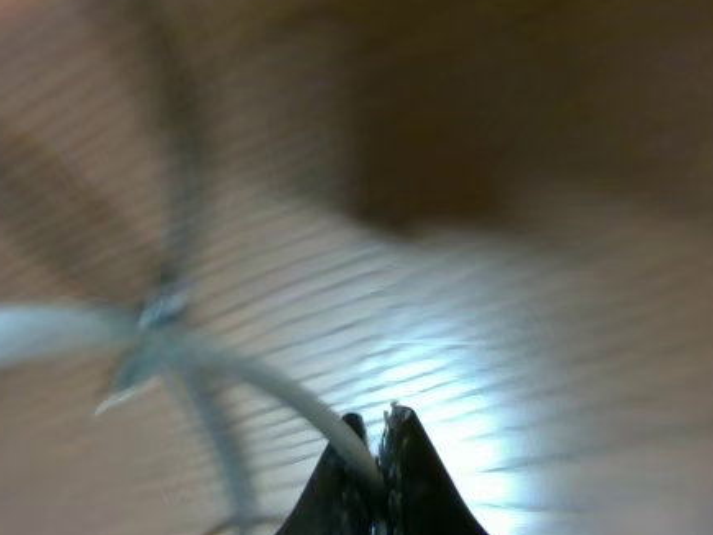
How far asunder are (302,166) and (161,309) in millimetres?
60

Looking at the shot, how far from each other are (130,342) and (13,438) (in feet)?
0.20

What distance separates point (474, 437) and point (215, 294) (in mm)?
84

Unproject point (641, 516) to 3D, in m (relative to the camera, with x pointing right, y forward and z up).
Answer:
(0.081, 0.147, -0.070)

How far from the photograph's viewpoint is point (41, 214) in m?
0.16

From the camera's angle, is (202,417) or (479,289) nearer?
(479,289)

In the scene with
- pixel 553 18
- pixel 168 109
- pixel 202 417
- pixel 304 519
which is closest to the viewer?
pixel 304 519

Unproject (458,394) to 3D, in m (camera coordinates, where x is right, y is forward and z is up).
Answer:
(0.028, 0.148, -0.036)

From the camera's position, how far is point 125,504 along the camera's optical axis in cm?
17.7

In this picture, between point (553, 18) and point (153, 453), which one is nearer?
point (553, 18)

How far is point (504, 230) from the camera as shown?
0.14m

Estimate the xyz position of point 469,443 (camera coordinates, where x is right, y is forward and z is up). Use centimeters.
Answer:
(3.2, 15.1, -5.0)

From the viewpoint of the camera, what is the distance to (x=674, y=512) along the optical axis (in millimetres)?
146

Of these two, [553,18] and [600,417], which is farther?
[600,417]

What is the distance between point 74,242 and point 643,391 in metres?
0.16

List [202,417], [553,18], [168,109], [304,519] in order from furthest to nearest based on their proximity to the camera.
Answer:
[202,417] → [168,109] → [553,18] → [304,519]

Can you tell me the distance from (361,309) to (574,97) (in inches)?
2.96

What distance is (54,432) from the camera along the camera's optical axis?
17.4 cm

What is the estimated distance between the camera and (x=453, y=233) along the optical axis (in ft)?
0.45

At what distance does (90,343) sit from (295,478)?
0.247ft

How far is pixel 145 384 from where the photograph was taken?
0.16 metres

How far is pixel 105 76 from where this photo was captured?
0.468ft

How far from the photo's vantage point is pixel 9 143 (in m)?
0.15
